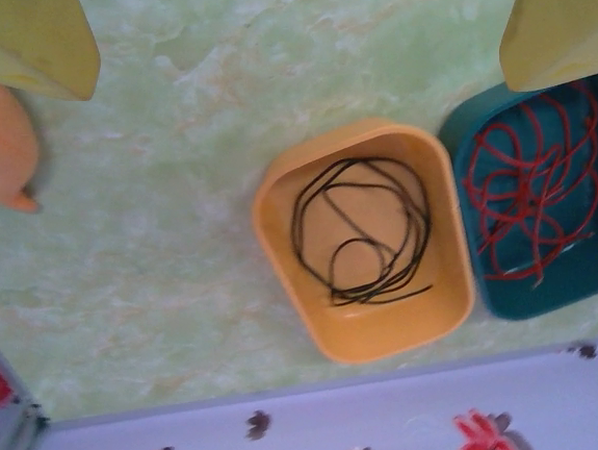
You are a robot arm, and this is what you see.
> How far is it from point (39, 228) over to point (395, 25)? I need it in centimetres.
around 36.6 cm
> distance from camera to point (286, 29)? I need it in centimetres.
around 31.8 cm
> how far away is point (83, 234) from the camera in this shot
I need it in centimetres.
around 39.4 cm
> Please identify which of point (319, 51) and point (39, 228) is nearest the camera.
point (319, 51)
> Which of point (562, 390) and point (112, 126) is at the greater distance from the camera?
point (562, 390)
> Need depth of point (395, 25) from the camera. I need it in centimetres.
around 32.3 cm
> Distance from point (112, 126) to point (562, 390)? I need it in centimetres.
around 62.5 cm
